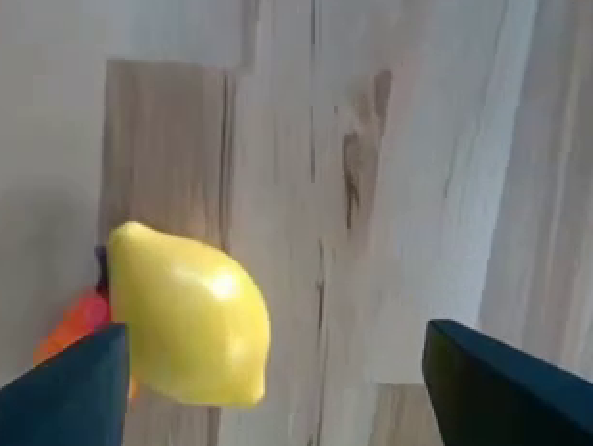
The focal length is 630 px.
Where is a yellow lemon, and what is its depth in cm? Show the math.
Position in the image: (187, 318)
Opposite edges: (189, 239), (189, 402)
Size in pixels = 402 - 239 = 163 px
Real size ≈ 4.6 cm
Distance from the camera = focal length * real size / size in pixels = 630 * 4.6 / 163 = 17.8 cm
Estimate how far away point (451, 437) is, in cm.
9.6
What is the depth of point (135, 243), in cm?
17.5
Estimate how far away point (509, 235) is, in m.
0.213
